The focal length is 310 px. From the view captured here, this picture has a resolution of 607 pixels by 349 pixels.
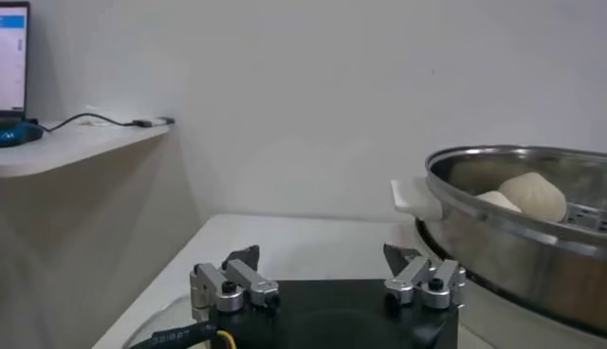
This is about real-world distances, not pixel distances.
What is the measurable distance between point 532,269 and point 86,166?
2.877ft

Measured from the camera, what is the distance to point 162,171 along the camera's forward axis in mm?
730

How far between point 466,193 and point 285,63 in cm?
47.5

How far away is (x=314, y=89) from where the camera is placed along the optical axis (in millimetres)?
636

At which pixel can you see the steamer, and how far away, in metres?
[512, 242], 0.231 metres

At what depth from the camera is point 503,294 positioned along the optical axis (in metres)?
0.245

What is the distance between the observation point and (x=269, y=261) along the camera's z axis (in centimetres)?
55.5

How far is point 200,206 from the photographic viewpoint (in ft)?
2.451

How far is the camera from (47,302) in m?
0.897

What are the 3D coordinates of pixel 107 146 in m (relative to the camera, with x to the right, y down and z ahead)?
(-0.333, -0.052, 0.518)

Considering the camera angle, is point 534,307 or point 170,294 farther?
point 170,294

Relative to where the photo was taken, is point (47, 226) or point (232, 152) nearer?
point (232, 152)

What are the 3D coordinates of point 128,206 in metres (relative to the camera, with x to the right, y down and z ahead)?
(-0.441, 0.071, 0.768)

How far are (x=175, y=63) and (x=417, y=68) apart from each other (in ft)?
1.625

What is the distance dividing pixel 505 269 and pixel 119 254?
2.874ft

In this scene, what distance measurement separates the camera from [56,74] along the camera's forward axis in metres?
0.695

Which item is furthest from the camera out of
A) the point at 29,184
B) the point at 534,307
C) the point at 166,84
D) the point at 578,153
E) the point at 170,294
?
the point at 29,184

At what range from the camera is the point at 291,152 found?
0.681 metres

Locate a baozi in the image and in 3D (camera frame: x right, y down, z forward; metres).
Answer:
(536, 195), at (0.275, 0.022, 0.370)
